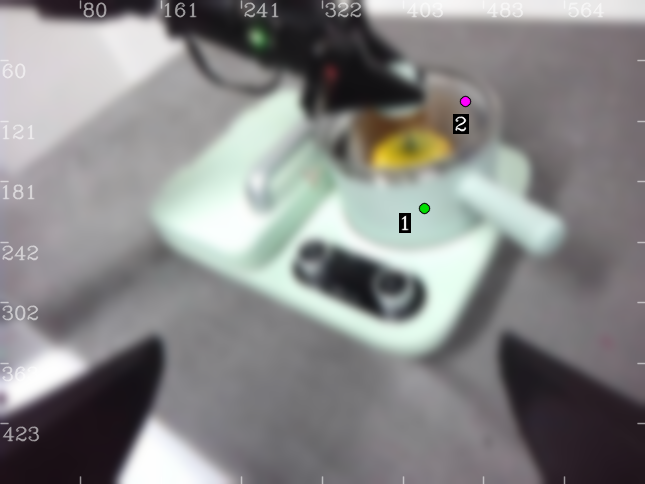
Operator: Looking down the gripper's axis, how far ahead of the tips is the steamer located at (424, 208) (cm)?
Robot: Around 25.8 cm
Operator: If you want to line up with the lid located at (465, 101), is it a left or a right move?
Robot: Right
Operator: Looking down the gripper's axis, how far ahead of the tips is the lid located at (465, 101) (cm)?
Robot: Around 33.0 cm
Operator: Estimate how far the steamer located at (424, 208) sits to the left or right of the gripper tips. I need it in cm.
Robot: Right 7.8 cm
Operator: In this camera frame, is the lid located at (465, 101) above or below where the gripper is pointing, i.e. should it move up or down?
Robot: Up
